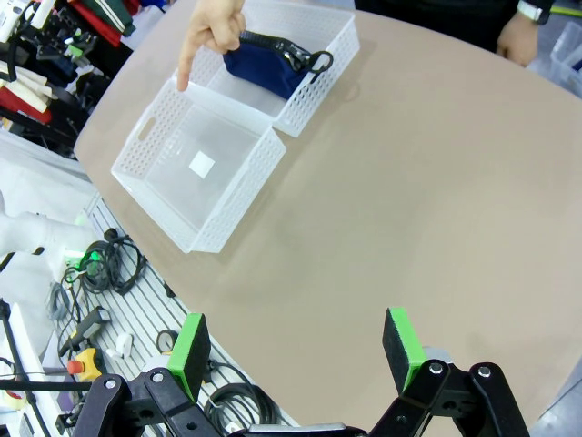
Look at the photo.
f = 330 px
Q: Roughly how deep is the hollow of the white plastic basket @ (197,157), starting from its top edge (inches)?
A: 2.8 in
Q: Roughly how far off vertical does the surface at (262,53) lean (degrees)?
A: 11°
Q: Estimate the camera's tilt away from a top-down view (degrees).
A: 29°
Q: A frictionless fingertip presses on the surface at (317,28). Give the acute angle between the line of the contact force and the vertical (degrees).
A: 80°
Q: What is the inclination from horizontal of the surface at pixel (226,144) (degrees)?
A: 1°
